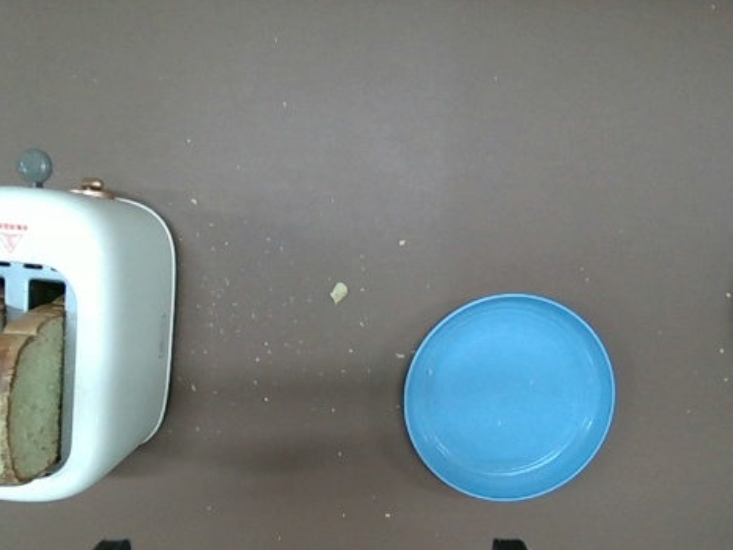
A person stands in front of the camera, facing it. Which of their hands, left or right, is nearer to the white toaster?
Right.
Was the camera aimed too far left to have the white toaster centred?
No.
